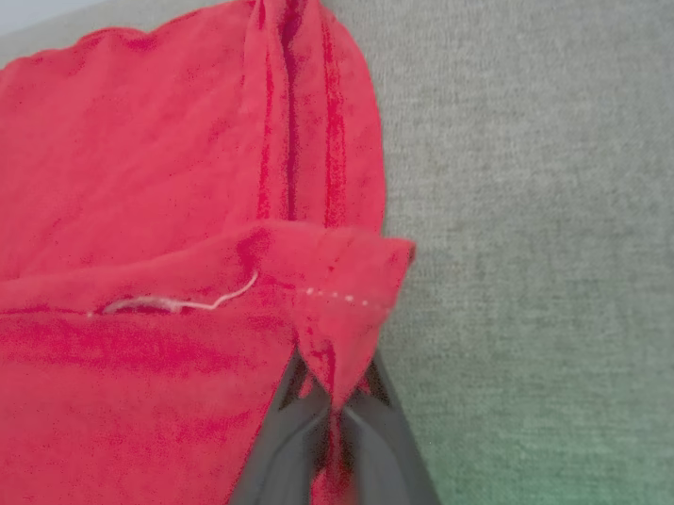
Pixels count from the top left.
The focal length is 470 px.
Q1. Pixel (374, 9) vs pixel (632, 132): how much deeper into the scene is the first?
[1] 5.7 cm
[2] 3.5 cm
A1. [1]

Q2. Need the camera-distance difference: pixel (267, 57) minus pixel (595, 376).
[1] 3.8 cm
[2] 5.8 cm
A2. [2]

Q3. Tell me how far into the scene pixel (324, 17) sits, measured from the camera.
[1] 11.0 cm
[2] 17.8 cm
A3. [2]

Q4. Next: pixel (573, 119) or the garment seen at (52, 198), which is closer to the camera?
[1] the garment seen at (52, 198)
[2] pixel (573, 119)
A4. [2]

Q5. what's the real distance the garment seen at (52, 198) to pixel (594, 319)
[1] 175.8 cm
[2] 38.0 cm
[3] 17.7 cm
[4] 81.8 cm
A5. [3]

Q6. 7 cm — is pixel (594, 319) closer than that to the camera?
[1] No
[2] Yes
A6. [1]

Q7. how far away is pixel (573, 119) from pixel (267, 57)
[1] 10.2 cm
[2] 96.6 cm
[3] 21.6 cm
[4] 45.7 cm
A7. [1]

